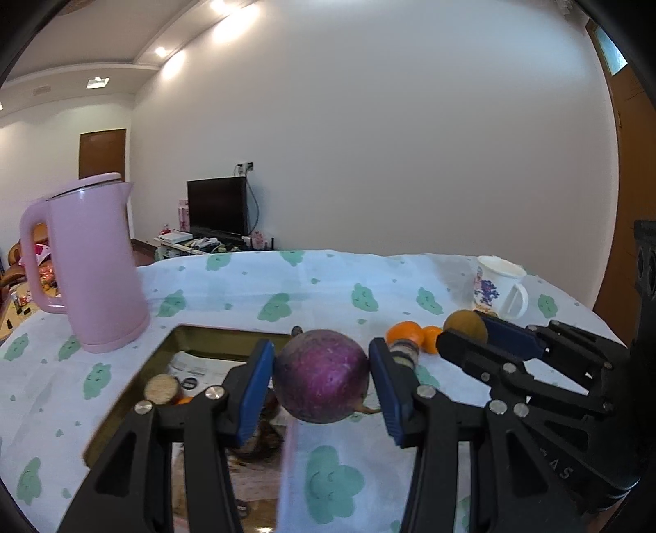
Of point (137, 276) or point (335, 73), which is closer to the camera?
point (137, 276)

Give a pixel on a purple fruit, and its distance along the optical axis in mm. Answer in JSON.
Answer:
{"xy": [321, 375], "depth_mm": 100}

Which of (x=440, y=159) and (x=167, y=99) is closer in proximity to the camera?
(x=440, y=159)

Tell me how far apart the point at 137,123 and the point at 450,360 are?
4.400m

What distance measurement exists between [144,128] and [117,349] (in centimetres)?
378.0

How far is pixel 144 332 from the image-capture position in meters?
0.293

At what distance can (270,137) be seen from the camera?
154.1cm

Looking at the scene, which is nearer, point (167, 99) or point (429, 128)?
point (429, 128)

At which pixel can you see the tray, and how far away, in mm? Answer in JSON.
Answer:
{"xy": [164, 349], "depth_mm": 221}

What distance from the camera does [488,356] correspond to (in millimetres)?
101

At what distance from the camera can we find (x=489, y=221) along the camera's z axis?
1072 mm

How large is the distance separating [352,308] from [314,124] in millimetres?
1417

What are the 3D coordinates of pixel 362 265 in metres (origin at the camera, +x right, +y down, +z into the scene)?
(0.073, -0.025, 0.445)

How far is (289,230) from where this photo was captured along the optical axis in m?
1.702

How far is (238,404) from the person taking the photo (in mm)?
72

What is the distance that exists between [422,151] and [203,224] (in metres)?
1.769

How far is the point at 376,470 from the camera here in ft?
0.501

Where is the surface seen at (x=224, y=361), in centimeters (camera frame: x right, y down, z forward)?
(-11.1, 9.3, 26.4)

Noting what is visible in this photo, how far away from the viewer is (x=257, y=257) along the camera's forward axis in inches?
16.82
